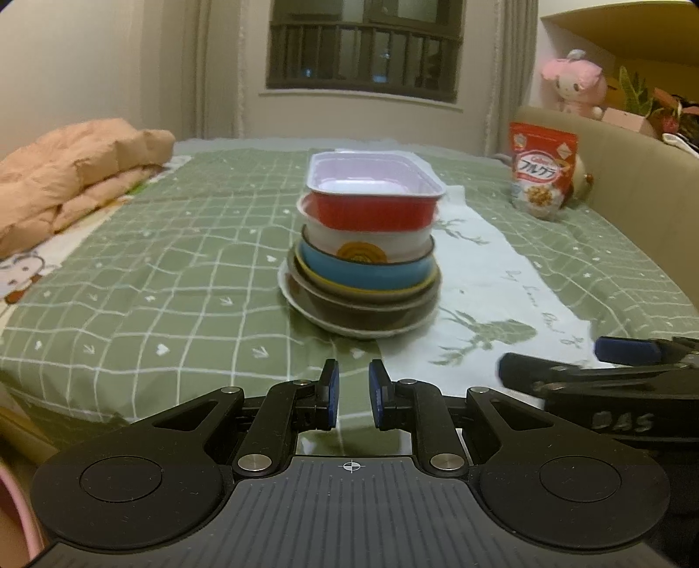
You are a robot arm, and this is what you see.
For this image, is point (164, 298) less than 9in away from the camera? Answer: Nope
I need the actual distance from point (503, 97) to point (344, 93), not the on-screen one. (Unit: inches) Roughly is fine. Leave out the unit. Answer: 44
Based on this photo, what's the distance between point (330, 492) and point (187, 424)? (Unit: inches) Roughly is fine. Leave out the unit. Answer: 2
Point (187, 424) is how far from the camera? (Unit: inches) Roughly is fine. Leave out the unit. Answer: 3
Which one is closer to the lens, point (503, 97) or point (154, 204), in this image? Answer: point (154, 204)
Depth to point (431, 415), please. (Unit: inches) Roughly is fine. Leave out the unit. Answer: 3
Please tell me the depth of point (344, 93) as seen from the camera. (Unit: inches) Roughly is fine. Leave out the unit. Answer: 79
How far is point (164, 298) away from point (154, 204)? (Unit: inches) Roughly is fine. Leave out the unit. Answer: 16
